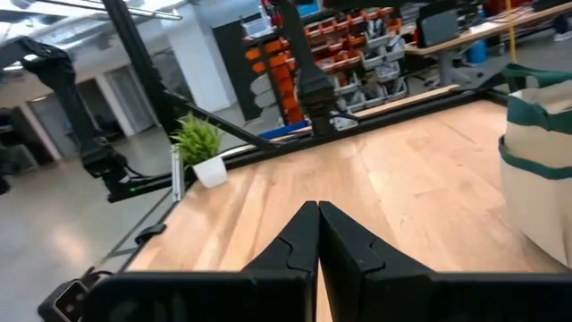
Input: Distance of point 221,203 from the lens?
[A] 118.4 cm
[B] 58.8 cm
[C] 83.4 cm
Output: [B]
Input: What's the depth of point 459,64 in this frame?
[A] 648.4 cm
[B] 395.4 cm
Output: [B]
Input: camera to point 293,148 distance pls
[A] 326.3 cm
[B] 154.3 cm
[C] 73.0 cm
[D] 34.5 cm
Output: [C]
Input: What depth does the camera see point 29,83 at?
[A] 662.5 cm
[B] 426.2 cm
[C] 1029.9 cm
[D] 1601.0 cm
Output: [B]
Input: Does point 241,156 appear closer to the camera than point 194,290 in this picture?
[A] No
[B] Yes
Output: [A]
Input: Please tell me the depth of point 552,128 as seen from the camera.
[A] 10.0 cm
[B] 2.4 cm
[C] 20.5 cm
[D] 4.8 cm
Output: [C]
